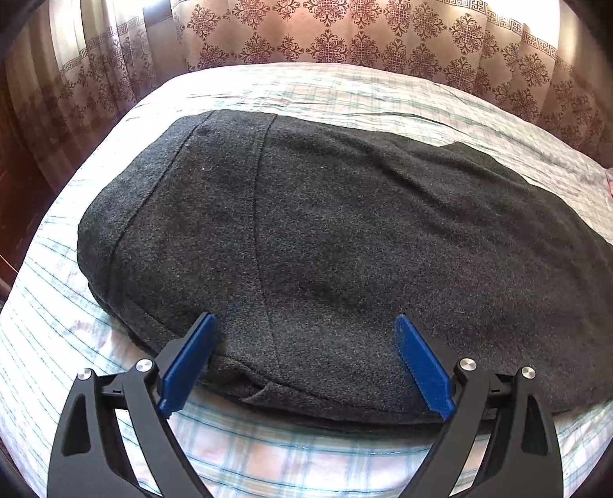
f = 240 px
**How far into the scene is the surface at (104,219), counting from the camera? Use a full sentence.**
From the viewpoint of this photo, the surface at (104,219) is 11.8 centimetres away.

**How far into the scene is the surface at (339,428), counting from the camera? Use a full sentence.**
From the viewpoint of this photo, the surface at (339,428) is 11.0 centimetres away.

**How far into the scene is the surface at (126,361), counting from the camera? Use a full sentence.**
From the viewpoint of this photo, the surface at (126,361) is 12.5 centimetres away.

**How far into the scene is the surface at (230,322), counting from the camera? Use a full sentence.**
From the viewpoint of this photo, the surface at (230,322) is 11.6 centimetres away.

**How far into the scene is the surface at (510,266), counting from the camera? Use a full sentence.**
From the viewpoint of this photo, the surface at (510,266) is 13.5 centimetres away.

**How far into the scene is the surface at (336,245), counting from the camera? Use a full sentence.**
From the viewpoint of this photo, the surface at (336,245) is 14.0 centimetres away.

